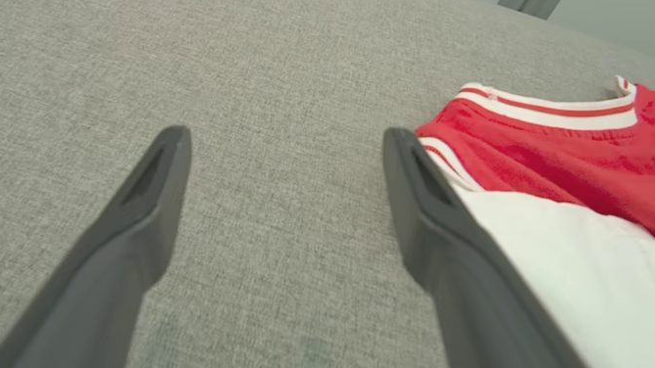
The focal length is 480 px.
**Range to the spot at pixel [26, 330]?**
0.059 m.

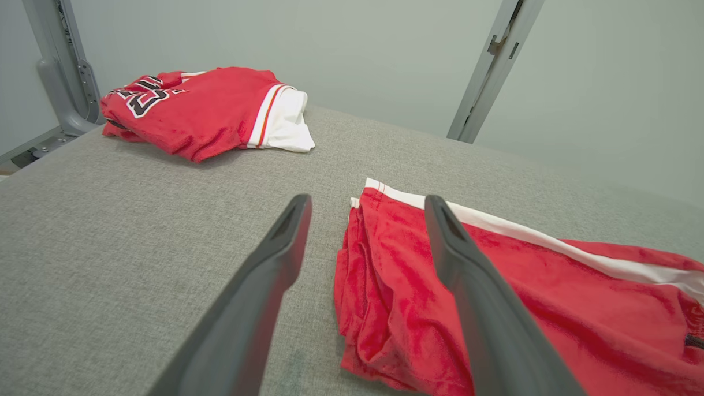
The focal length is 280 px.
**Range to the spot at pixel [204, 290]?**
0.177 m.

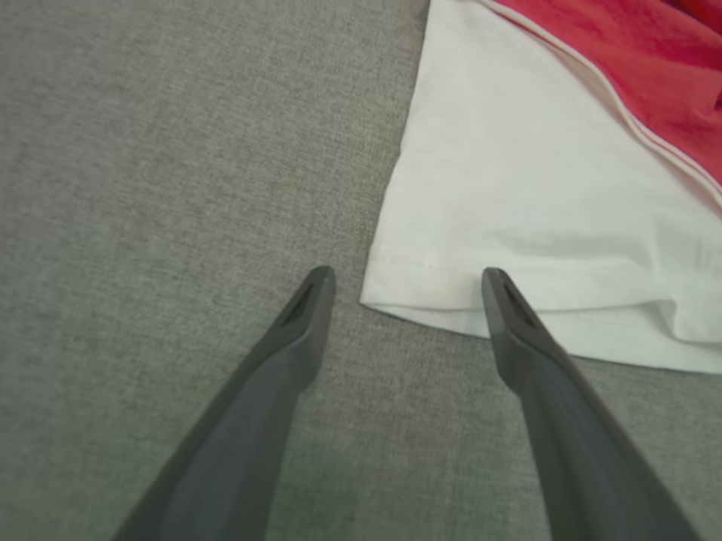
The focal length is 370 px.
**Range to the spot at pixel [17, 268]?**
0.093 m.

